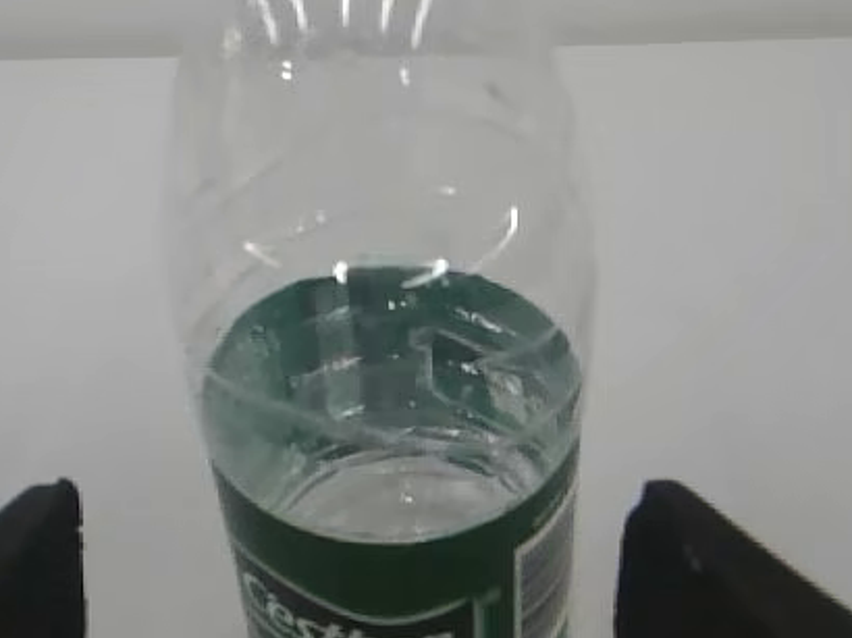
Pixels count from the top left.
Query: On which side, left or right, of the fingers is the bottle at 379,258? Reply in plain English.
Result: To bring the tool in line with the bottle at 379,258, nudge it right.
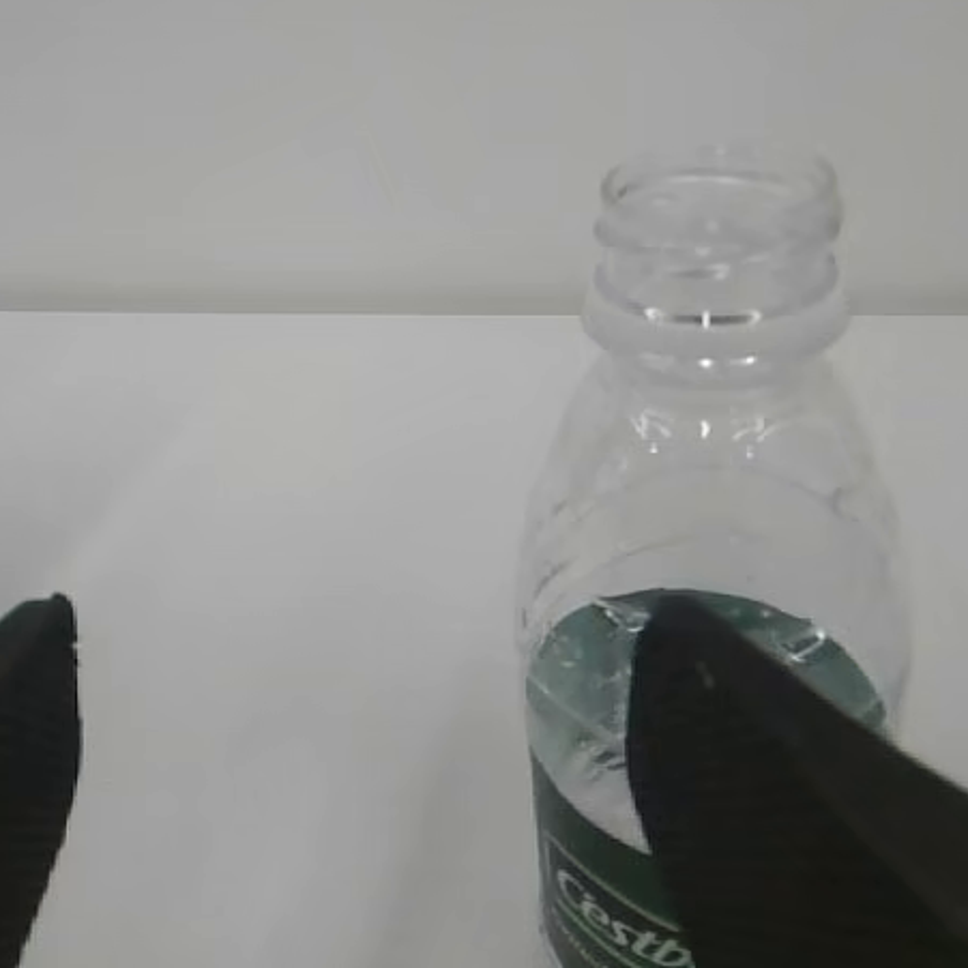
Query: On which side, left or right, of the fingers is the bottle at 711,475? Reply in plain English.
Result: To bring the tool in line with the bottle at 711,475, nudge it right.
